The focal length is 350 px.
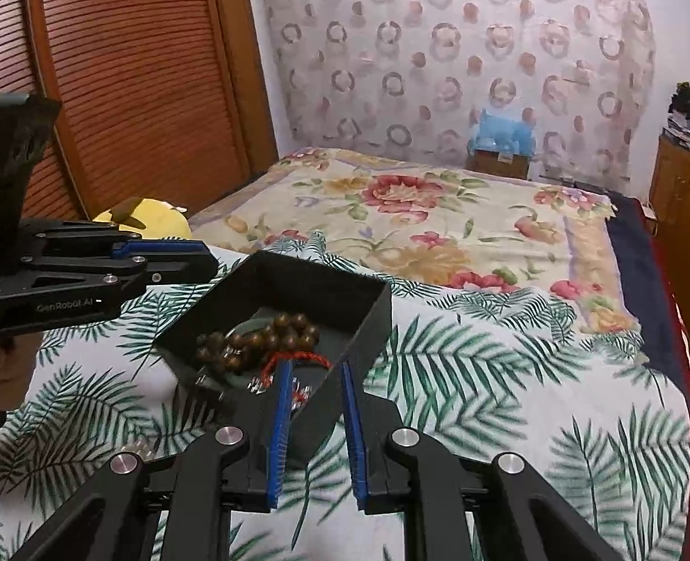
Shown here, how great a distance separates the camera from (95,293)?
11.6cm

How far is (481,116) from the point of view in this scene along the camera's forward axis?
1.687 meters

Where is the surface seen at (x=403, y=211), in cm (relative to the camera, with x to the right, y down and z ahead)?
(18.1, -20.9, 103.2)

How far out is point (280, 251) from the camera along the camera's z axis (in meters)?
0.882

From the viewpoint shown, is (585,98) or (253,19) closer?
(585,98)

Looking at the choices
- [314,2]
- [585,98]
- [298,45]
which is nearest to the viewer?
[585,98]

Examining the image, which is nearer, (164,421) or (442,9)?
(164,421)

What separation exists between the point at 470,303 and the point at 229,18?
4.405 feet

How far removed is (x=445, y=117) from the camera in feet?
5.831

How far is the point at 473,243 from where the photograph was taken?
0.875 meters

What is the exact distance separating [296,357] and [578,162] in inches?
78.47

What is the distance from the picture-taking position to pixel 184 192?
1.084 metres

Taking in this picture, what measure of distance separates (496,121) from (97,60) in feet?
6.076

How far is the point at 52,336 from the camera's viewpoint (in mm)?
314

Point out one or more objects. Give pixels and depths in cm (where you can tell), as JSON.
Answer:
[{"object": "brown wooden bead bracelet", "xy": [262, 341]}, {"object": "slatted wardrobe", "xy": [94, 47], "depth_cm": 60.5}, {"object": "black open box", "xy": [364, 322]}, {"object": "yellow plush toy", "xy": [145, 216], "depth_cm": 69.3}, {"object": "fern-print cloth", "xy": [514, 401], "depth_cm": 21.5}]

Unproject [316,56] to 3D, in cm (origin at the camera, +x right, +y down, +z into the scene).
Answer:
(-14.9, -139.4, 181.4)

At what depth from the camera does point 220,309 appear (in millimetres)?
269

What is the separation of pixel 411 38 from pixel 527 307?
5.599 feet
